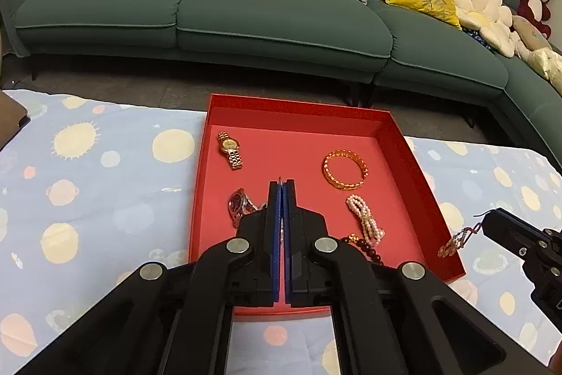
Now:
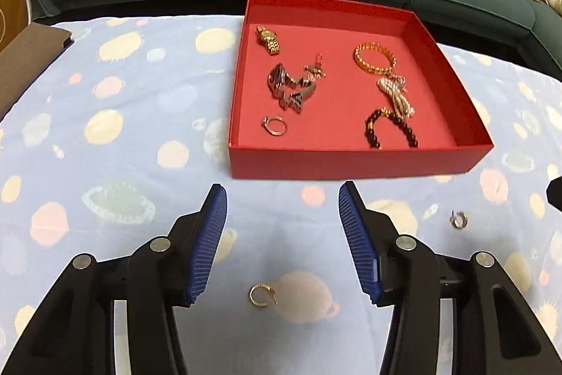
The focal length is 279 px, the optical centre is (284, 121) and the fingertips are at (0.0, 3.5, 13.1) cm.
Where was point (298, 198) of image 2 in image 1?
[260, 339]
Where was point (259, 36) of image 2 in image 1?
[220, 145]
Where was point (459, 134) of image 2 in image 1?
[430, 252]
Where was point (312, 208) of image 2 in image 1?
[275, 347]
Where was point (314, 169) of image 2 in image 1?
[276, 317]
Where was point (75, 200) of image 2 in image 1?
[39, 319]
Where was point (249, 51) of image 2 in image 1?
[209, 166]
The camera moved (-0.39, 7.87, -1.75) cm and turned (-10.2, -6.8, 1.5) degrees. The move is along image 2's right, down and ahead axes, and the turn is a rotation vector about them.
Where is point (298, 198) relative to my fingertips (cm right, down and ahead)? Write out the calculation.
In image 1: (260, 339)
Lens distortion: too large to triangulate
Depth ≈ 22.1 cm
Right of the camera = (x - centre x) × depth / focal length = (298 - 284) × 22.1 / 279 = 1.1 cm
Down from the camera = (y - centre y) × depth / focal length = (198 - 121) × 22.1 / 279 = 6.1 cm
From the fingertips = (right, down, depth) - fingertips = (1.1, 6.1, 22.1) - (0.0, 3.5, 13.1) = (1.1, 2.6, 9.0) cm
If I closed now, would that point be between the fingertips? no
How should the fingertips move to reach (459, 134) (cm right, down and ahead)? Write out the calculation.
In image 1: (430, 252)
Lens distortion: too large to triangulate
Depth ≈ 26.3 cm
Right of the camera ≈ 19.3 cm
Down from the camera ≈ 1.4 cm
From the fingertips = (right, down, depth) - fingertips = (19.3, 1.4, 26.3) - (0.0, 3.5, 13.1) = (19.3, -2.1, 13.2) cm
If I closed now, would that point be between the fingertips? no
